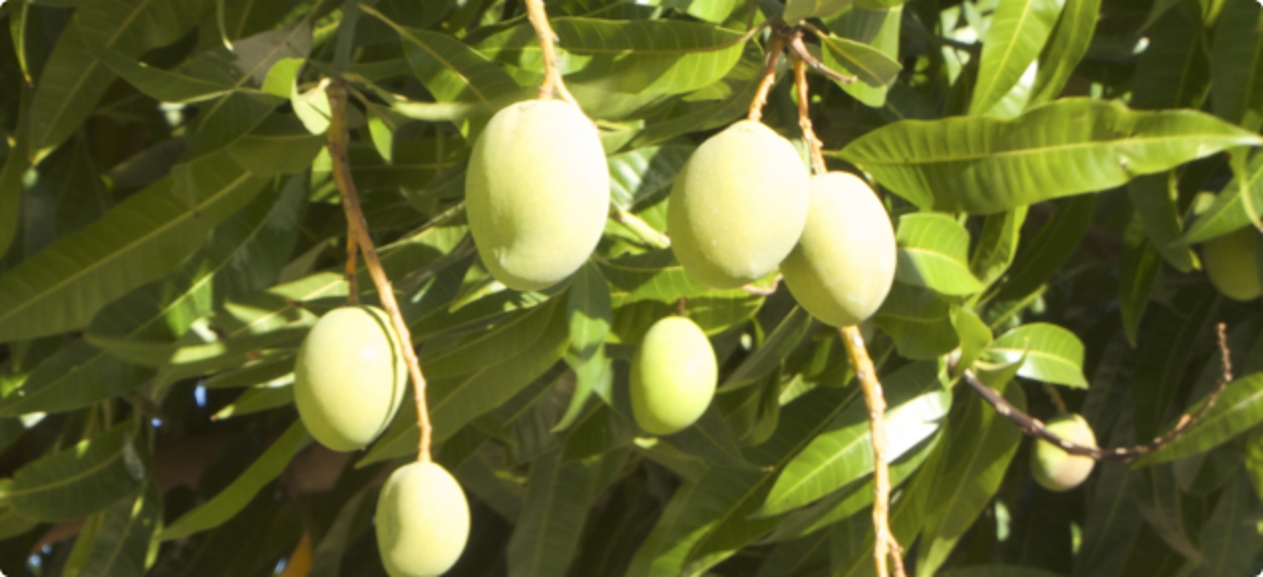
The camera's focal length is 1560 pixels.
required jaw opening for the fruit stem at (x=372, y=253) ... 0.3 inches
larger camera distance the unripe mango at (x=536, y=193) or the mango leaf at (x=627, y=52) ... the mango leaf
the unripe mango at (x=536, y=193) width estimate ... 3.3 inches
